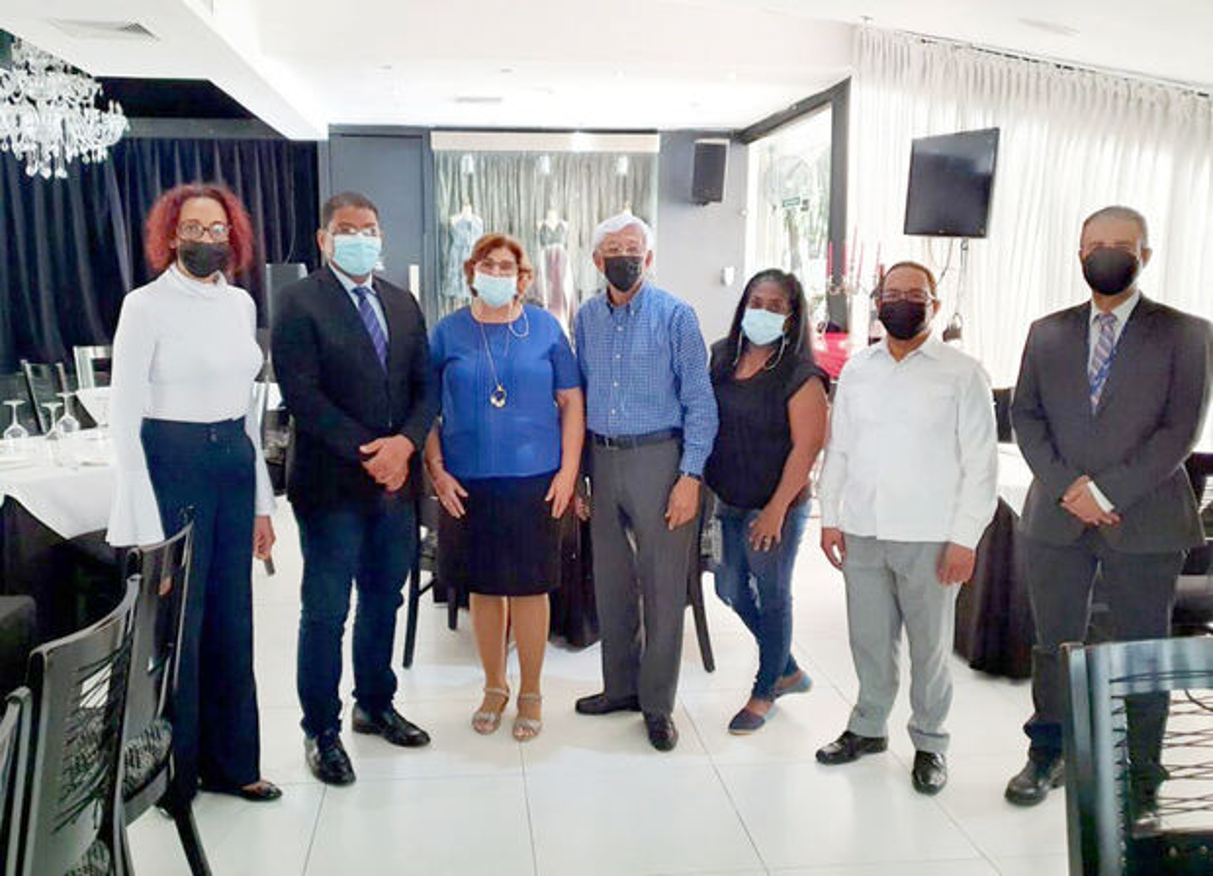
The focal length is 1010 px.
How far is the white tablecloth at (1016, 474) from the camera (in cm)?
327.6
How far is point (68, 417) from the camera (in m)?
3.844
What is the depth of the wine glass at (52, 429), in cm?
367.4
